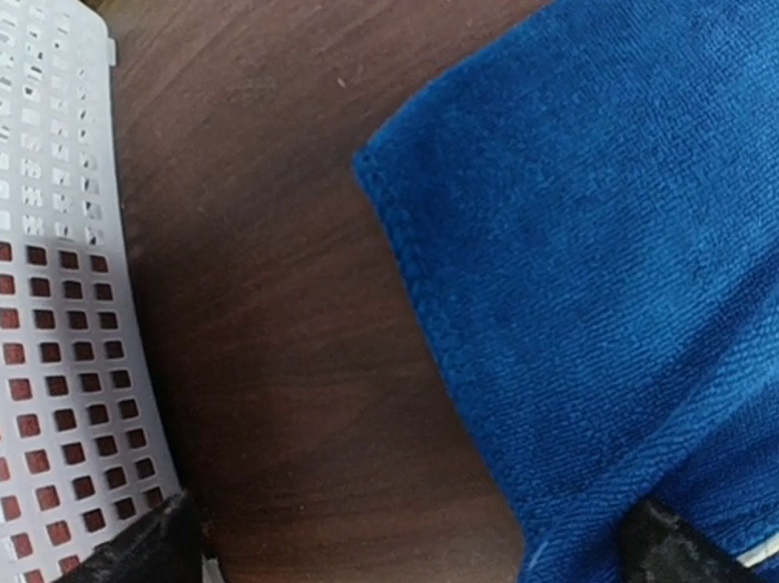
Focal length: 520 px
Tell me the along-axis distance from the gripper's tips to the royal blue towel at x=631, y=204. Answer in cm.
approx. 3.0 centimetres
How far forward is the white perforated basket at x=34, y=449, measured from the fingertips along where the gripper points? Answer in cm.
approx. 1.8 centimetres
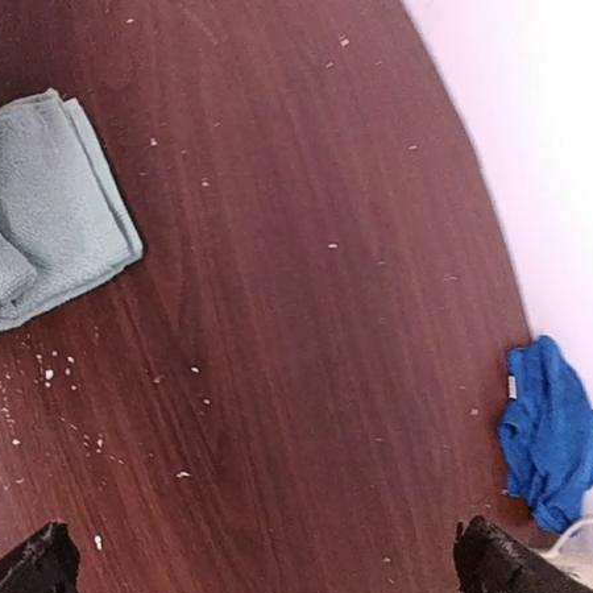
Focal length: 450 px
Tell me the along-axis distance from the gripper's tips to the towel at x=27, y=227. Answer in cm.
approx. 16.6 centimetres
